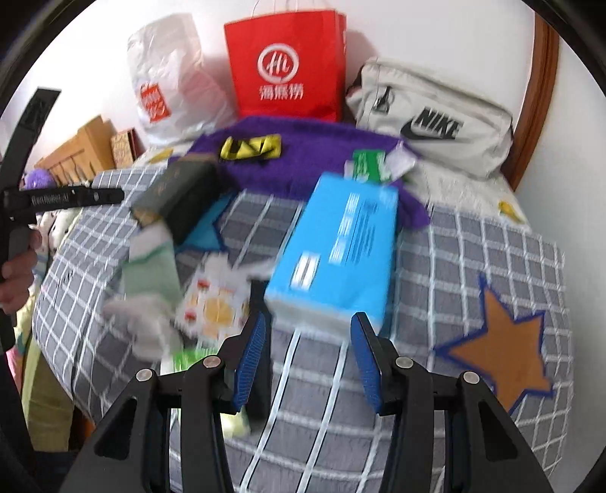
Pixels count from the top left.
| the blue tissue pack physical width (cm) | 8.5 |
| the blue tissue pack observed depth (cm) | 16.9 |
